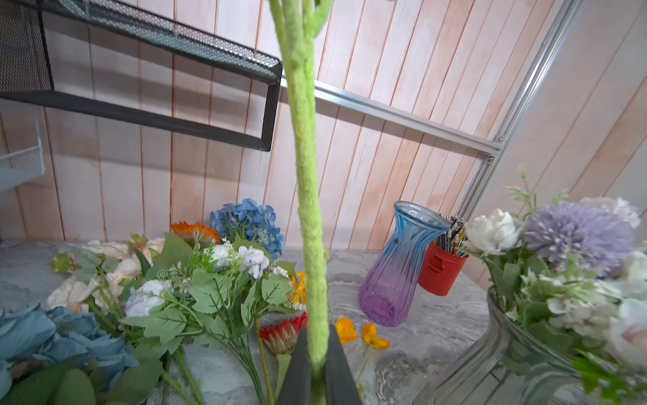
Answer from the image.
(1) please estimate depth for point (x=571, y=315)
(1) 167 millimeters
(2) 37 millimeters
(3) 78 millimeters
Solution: (1)
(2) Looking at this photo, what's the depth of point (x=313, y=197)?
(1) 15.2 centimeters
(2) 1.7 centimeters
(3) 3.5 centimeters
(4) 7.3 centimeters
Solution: (4)
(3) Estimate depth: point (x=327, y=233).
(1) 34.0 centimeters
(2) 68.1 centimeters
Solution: (2)
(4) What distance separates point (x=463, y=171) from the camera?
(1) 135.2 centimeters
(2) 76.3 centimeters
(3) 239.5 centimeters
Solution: (2)
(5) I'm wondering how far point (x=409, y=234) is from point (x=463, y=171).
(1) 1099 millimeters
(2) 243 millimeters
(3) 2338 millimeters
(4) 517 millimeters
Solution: (4)
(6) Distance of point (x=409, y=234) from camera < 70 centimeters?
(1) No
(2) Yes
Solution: (2)
